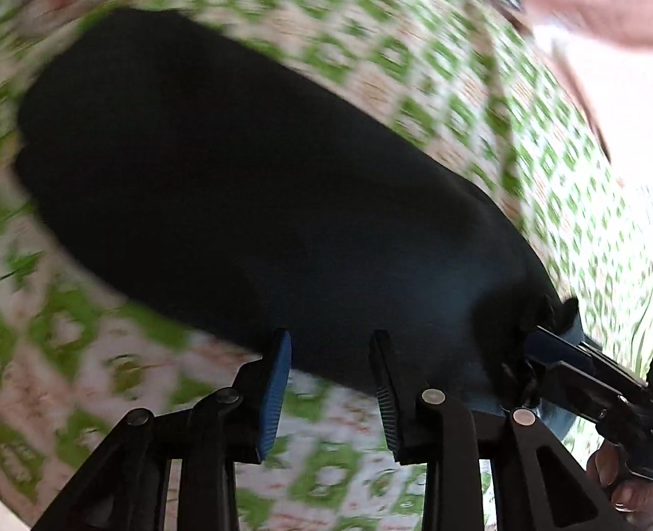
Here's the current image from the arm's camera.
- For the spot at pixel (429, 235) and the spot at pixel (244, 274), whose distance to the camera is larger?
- the spot at pixel (429, 235)
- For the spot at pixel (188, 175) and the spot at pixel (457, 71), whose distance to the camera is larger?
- the spot at pixel (457, 71)
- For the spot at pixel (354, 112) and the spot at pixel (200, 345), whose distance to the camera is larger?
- the spot at pixel (354, 112)
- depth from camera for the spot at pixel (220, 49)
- Around 5 inches.
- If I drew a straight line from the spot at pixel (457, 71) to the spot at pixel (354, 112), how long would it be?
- They're about 7 inches apart.
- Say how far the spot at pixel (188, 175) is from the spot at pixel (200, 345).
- Straight line: 3 inches.
